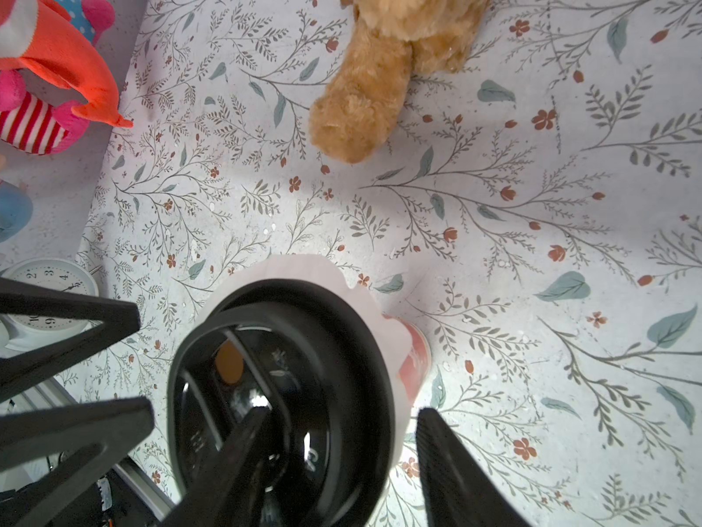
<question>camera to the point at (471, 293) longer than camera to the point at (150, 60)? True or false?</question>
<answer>false</answer>
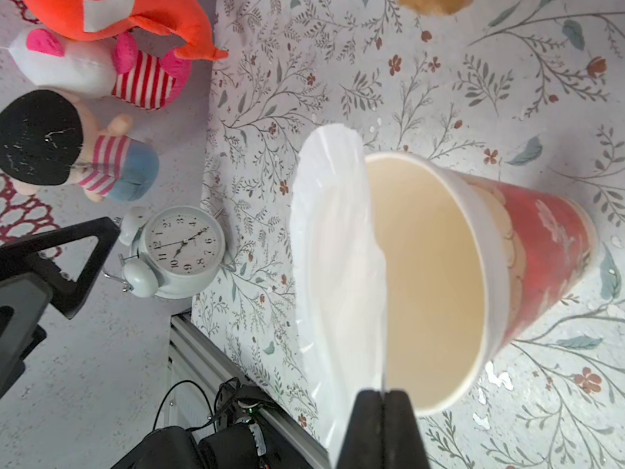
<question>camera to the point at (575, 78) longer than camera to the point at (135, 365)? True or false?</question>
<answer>false</answer>
